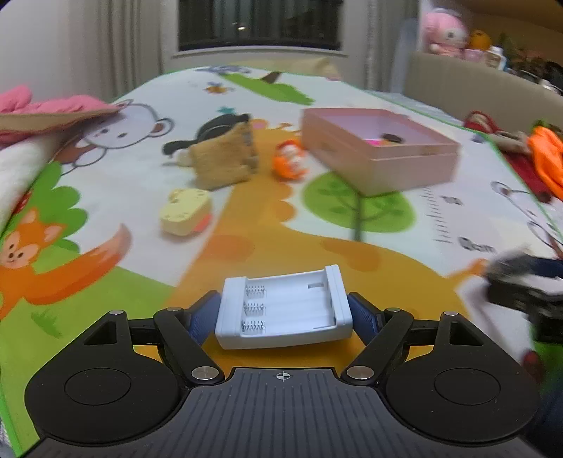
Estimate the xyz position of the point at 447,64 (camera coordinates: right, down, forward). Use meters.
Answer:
(0.905, -0.920, 1.014)

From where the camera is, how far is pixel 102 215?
267 millimetres

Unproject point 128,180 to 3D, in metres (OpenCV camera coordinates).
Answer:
(-0.224, -0.074, 0.329)

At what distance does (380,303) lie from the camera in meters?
0.179

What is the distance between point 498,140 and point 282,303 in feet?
2.642

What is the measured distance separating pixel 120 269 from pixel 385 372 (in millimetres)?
222

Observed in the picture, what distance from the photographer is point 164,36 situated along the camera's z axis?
4.742 feet

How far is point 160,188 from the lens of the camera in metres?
0.316

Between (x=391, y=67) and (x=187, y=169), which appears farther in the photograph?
(x=391, y=67)

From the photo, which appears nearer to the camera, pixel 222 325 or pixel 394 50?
pixel 222 325

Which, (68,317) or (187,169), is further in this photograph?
(187,169)

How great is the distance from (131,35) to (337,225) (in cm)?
213.5

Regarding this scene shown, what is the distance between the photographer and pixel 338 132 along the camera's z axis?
334 mm

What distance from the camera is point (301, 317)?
0.133 m

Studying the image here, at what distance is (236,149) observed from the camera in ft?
1.051

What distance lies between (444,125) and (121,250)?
83.5 centimetres

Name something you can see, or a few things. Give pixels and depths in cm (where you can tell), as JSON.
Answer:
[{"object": "orange holder", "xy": [290, 162], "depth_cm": 31.7}, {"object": "pink box", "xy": [380, 151], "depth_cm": 28.0}, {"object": "white battery holder", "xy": [285, 310], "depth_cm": 13.8}, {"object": "brown plush pouch", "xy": [223, 162], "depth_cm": 30.9}, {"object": "yellow cheese-shaped keyring", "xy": [185, 211]}]

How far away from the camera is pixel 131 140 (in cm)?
40.7
